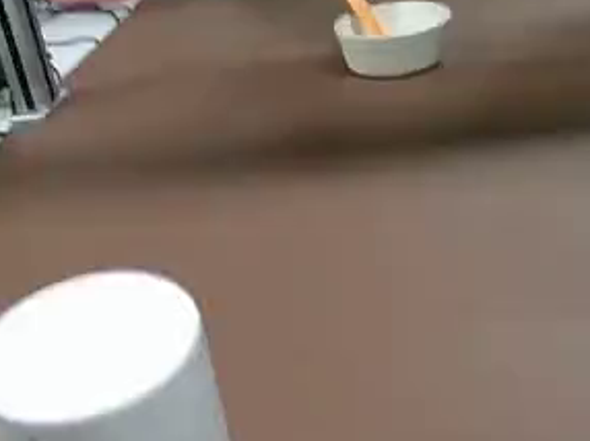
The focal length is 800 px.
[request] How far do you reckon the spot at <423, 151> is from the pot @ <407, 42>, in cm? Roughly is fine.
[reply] Looks like 18 cm.
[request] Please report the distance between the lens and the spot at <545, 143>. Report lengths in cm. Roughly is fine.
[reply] Roughly 66 cm.
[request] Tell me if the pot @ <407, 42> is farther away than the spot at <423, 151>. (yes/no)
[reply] Yes.
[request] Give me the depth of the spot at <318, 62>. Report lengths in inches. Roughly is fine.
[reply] About 35 in.
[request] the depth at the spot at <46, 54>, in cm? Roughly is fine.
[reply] Its depth is about 87 cm.
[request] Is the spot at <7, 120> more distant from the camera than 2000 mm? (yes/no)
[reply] No.
